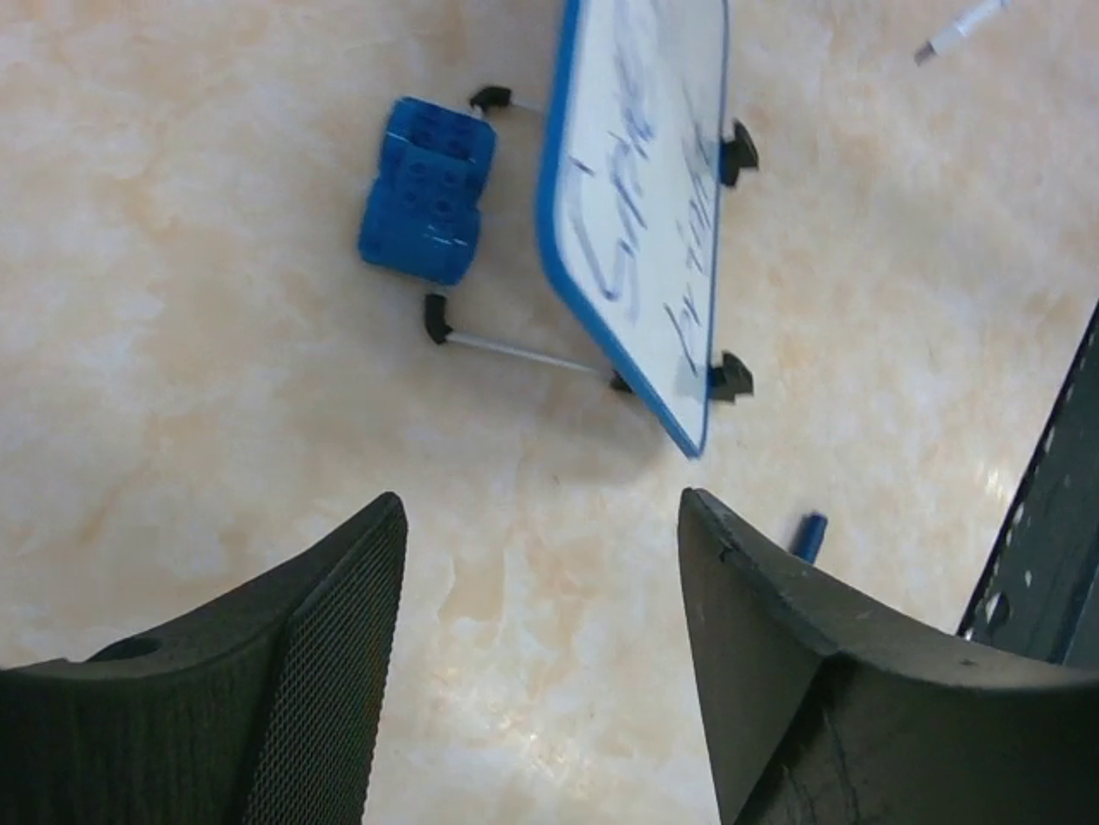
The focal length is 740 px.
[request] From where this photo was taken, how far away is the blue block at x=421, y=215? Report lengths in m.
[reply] 0.358m
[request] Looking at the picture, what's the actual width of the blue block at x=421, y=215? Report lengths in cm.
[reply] 5.1cm
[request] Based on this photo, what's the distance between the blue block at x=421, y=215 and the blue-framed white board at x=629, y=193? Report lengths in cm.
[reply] 12.5cm
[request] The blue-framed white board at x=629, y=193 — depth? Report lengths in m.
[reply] 0.272m
